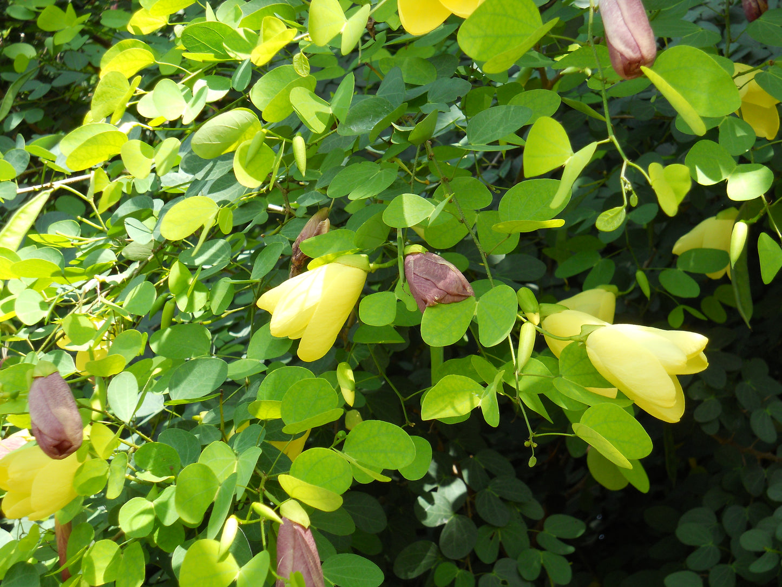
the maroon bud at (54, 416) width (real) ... 2 cm.
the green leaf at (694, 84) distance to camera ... 38 cm.
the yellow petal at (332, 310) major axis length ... 5 cm.
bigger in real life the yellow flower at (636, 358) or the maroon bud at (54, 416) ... The yellow flower.
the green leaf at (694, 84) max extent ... 4 cm.
